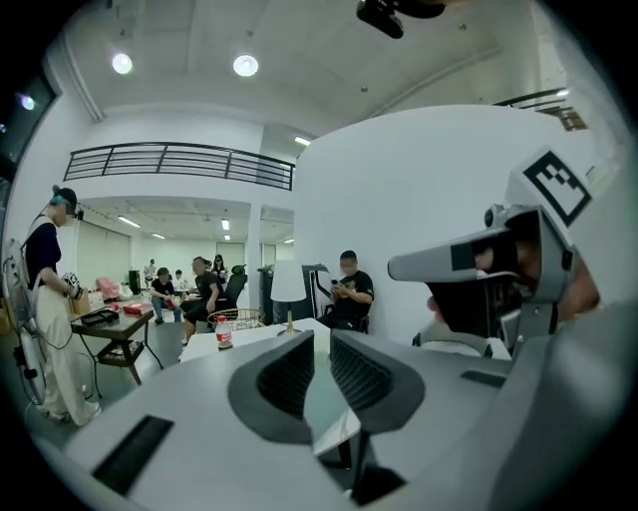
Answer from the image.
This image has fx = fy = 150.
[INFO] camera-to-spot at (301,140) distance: 463 cm
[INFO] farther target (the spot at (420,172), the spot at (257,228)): The spot at (257,228)
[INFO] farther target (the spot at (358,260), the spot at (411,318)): The spot at (358,260)
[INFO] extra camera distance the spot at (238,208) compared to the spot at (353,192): 146 cm
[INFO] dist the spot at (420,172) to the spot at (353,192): 84 cm
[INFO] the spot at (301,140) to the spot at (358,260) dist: 530 cm
